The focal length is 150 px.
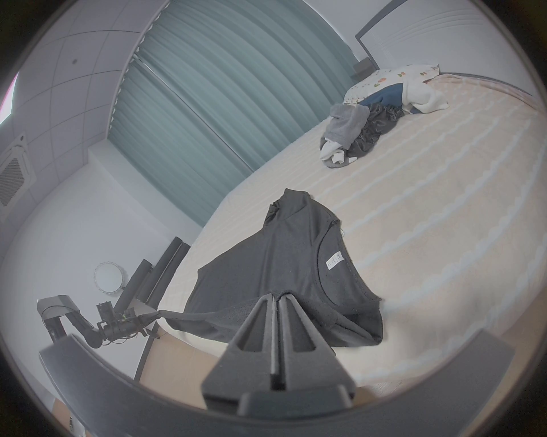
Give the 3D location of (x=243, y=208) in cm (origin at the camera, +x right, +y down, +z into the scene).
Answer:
(-16.6, -5.5, 82.2)

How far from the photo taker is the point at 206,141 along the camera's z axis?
5.418 feet

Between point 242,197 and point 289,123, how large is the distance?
103.0 centimetres

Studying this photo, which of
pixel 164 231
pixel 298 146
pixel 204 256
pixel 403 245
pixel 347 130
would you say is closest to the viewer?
pixel 403 245

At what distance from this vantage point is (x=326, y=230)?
288 mm

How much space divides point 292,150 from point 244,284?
3.290ft

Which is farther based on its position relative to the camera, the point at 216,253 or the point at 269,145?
the point at 269,145

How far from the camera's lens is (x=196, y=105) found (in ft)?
4.46

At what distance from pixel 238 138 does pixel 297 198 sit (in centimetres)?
154.1

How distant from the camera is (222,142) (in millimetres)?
1650

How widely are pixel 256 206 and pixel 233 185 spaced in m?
1.47

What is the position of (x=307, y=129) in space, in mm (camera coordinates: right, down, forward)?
(373, -970, 1439)

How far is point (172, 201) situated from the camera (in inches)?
91.94

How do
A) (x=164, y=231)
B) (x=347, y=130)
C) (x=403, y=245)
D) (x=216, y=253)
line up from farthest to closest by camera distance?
(x=164, y=231) → (x=216, y=253) → (x=347, y=130) → (x=403, y=245)

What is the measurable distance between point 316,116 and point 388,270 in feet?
5.52

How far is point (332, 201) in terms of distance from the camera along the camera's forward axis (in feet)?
1.11

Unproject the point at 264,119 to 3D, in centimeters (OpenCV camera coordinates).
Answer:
(-9.2, -109.1, 143.0)

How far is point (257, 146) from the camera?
5.374 feet

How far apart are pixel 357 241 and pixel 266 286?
0.20 m

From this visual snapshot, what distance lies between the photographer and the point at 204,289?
473mm

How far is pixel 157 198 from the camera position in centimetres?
215.3

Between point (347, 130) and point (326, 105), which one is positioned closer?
point (347, 130)
